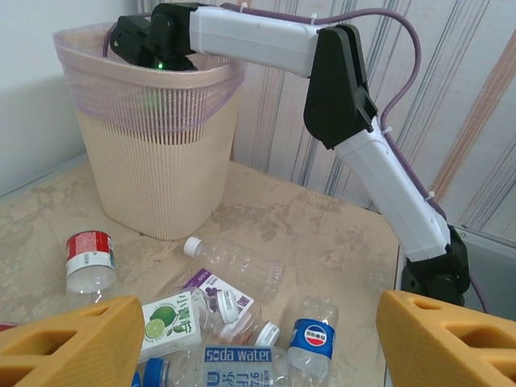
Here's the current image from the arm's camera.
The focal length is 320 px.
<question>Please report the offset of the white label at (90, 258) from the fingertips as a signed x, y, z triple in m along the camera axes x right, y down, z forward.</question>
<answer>(-0.225, 0.057, 0.333)</answer>
